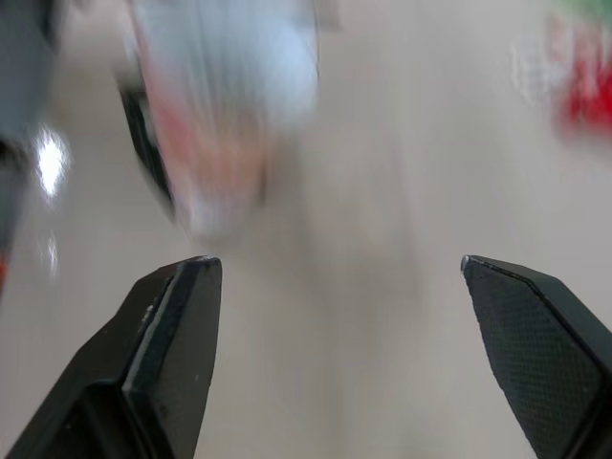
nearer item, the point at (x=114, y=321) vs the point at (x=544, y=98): The point at (x=114, y=321)
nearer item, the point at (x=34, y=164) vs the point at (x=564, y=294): The point at (x=564, y=294)
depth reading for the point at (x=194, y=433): 0.07 metres
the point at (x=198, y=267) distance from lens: 0.08 metres
